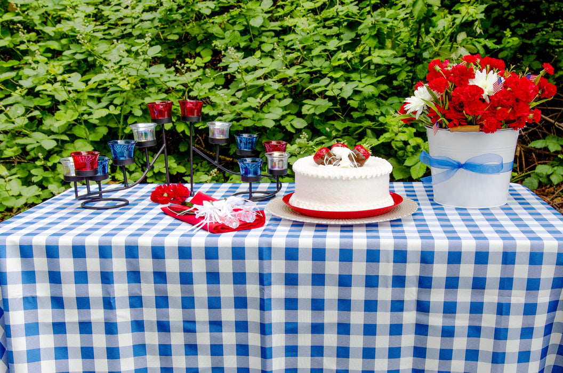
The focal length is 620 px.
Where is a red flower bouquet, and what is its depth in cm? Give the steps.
Position in the image: (477, 96)
Endpoints: (405, 100), (556, 90)
Size in the image = √((556 − 405)² + (100 − 90)²) = 151 px
Real size ≈ 34.3 cm
Distance = focal length × real size / size in the image = 620 × 34.3 / 151 = 140.8 cm
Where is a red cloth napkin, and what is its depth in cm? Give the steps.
Position in the image: (211, 225)
Endpoints: (160, 208), (262, 225)
Size in the image = √((262 − 160)² + (225 − 208)²) = 103 px
Real size ≈ 23.2 cm
Distance = focal length × real size / size in the image = 620 × 23.2 / 103 = 139.7 cm
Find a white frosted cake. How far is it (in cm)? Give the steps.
Position in the image: (341, 184)
Endpoints: (295, 185), (388, 184)
Size in the image = √((388 − 295)² + (185 − 184)²) = 93 px
Real size ≈ 20.5 cm
Distance = focal length × real size / size in the image = 620 × 20.5 / 93 = 136.7 cm
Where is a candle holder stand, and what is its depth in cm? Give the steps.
Position in the image: (150, 140)
Endpoints: (63, 165), (288, 154)
Size in the image = √((288 − 63)² + (165 − 154)²) = 225 px
Real size ≈ 56.8 cm
Distance = focal length × real size / size in the image = 620 × 56.8 / 225 = 156.5 cm
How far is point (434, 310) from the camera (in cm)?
129.0
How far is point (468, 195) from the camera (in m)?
1.471
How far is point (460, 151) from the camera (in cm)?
145.2
